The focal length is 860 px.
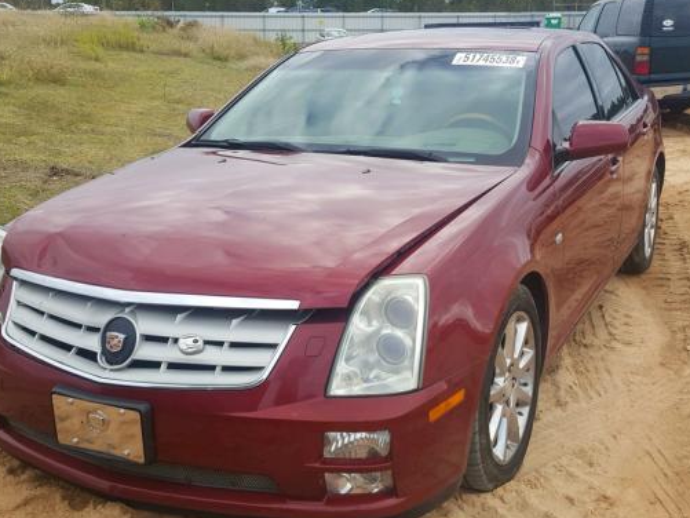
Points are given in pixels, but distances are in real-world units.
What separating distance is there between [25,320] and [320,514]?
3.49 ft

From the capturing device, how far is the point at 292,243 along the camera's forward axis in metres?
2.50

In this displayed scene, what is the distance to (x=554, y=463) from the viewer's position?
3119 millimetres

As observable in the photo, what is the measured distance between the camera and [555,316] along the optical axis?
328 centimetres

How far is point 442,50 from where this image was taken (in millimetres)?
3918

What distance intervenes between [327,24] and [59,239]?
130 feet

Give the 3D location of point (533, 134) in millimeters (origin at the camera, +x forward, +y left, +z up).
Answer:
(3378, -745, 492)

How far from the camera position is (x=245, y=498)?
92.0 inches

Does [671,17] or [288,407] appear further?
[671,17]

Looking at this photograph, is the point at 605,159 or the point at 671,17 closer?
the point at 605,159

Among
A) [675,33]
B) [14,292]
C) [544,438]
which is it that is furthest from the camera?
[675,33]

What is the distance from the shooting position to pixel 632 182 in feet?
15.3

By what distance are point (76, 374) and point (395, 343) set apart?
0.89 meters

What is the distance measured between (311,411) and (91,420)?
0.62m

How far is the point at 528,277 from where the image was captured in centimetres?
298

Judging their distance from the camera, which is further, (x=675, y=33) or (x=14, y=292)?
(x=675, y=33)

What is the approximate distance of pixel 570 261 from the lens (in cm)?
348

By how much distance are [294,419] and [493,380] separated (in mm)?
786

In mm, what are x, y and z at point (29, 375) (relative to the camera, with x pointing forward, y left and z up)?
(2484, 911, -336)

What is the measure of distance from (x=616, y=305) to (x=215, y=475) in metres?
3.20

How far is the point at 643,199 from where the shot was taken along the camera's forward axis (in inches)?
200

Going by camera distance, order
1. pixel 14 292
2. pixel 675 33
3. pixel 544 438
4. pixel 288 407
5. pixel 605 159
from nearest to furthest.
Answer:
1. pixel 288 407
2. pixel 14 292
3. pixel 544 438
4. pixel 605 159
5. pixel 675 33

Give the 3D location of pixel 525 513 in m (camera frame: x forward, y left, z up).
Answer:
(2.77, -0.59, -0.83)
